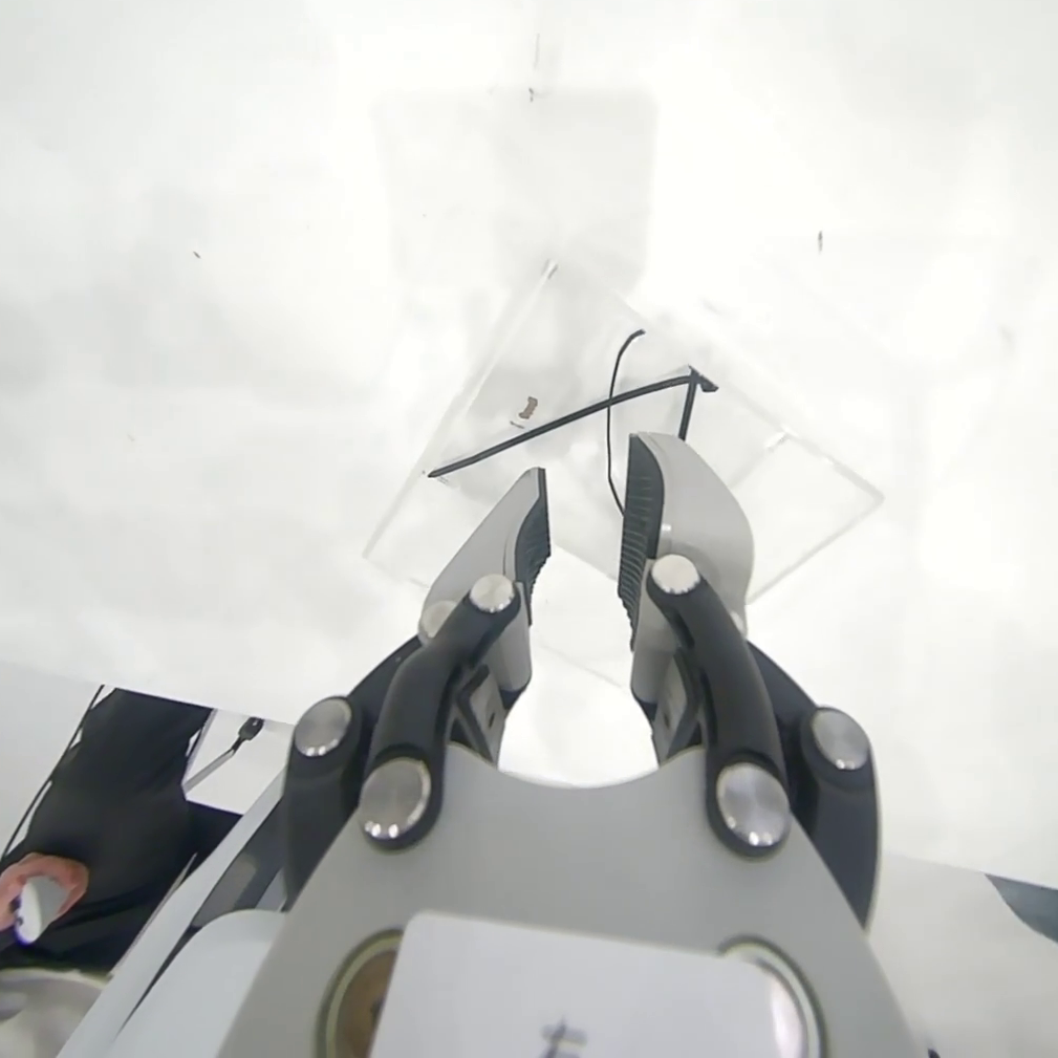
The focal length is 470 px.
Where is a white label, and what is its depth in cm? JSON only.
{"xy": [475, 987], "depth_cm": 4.4}
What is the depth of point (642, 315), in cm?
12.8
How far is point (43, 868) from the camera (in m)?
0.55
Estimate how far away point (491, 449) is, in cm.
15.1
